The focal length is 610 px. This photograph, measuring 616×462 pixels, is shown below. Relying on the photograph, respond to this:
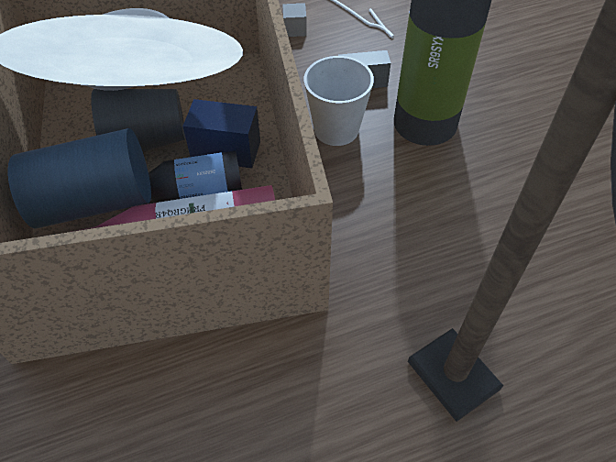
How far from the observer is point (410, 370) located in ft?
1.827

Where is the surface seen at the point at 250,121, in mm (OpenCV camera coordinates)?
(-62, -118, 659)

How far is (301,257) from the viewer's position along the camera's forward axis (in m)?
0.506

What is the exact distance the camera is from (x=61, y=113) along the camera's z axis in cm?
74.7

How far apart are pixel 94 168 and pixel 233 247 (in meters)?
0.174

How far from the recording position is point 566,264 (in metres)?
0.621

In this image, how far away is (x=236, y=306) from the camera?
1.816 ft

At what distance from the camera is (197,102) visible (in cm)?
67.7

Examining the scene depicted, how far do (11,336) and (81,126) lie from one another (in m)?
0.304

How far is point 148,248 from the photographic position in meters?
0.457

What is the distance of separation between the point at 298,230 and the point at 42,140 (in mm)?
409

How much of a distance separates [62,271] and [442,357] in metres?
0.328

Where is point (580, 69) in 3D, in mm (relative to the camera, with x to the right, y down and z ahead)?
(117, -69, 265)

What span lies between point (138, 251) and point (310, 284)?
0.160m

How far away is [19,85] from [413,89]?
0.436 m

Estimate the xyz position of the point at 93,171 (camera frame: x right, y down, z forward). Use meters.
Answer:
(-0.196, -0.054, 0.557)

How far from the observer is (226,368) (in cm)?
55.9

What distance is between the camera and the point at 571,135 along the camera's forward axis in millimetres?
287
